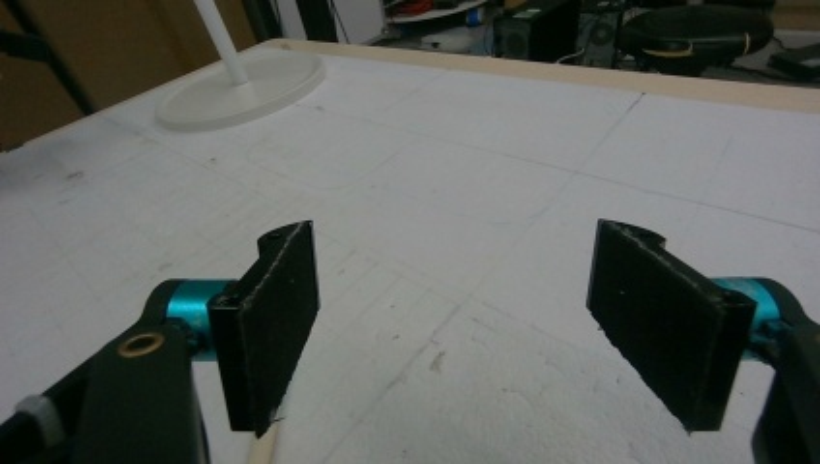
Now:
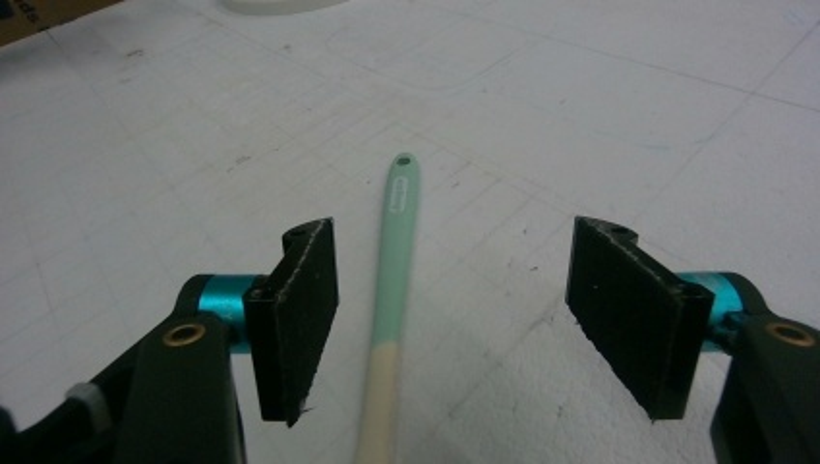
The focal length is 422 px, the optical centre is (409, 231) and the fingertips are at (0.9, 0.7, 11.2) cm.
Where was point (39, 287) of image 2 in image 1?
out of view
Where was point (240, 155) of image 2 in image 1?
[164, 263]
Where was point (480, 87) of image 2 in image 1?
[370, 184]
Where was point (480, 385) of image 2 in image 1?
[344, 441]
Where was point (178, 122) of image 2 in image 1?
[110, 237]
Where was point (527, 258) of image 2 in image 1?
[391, 328]
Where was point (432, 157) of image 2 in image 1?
[325, 249]
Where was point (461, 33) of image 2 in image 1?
[359, 137]
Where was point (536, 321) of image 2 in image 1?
[393, 381]
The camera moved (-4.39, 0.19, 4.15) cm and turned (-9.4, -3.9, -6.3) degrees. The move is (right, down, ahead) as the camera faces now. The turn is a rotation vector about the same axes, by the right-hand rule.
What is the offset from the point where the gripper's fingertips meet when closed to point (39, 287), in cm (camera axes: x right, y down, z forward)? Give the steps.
Same point in image 1: out of view, so can't triangulate
Depth ≈ 19.3 cm
Right of the camera ≈ -17.1 cm
Down from the camera ≈ 2.6 cm
Offset = (right, down, depth) - fingertips = (-17.1, 2.6, 19.3) - (0.9, 0.7, 11.2) = (-18.0, 1.9, 8.1) cm
Is that point where the fingertips would close? no
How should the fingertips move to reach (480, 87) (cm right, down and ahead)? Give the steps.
Same point in image 1: (370, 184)
Lens distortion: small
With the camera's turn undone = (370, 184) rotated by (9.4, 3.9, 6.3) degrees = (407, 110)
Shift in x = 407 - 480 = -73 px
Pixels from centre = 407 - 409 = -2 px
Depth = (focal length · move right - pixels from centre · move ahead) / shift = (422 · (-4.39) - (-2) · 4.15) / (-73) = (-1852.58 - (-8.3)) / (-73) = -1844.28 / (-73) = 25.3 cm
Right of the camera = (x - centre x) · depth / focal length = (480 - 409) · 25.3 / 422 = 4.3 cm
Down from the camera = (y - centre y) · depth / focal length = (87 - 231) · 25.3 / 422 = -8.6 cm
Offset = (right, down, depth) - fingertips = (4.3, -8.6, 25.3) - (0.9, 0.7, 11.2) = (3.4, -9.3, 14.1) cm
Is that point where the fingertips would close? no
